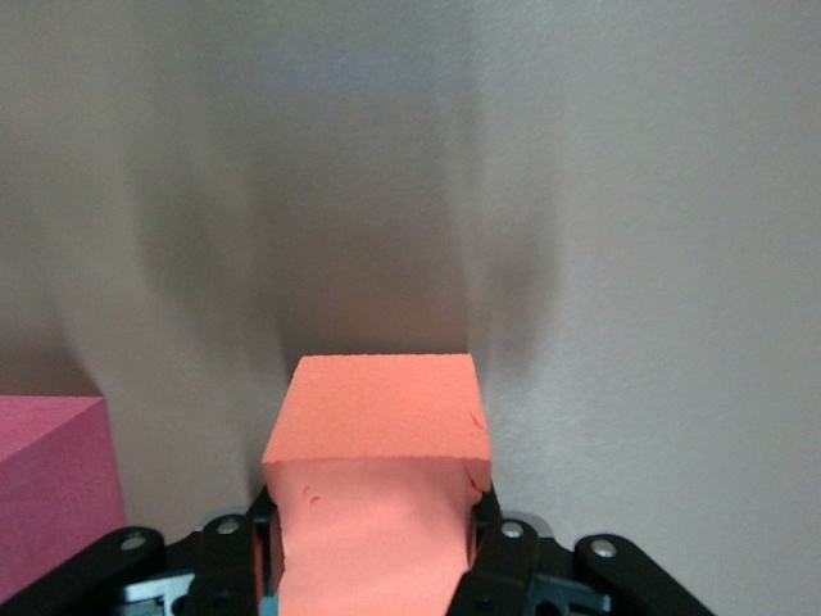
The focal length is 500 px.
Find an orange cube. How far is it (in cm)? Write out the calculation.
Location: (380, 449)
Opposite edges: (267, 485), (489, 485)
Size in pixels = 489 - 267 = 222 px
Real size ≈ 5.5 cm
Distance = focal length · real size / size in pixels = 500 · 5.5 / 222 = 12.4 cm
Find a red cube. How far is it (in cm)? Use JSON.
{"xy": [45, 488], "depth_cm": 16.8}
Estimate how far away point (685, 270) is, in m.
0.166
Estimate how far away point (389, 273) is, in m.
0.174
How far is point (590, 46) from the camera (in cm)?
15.1
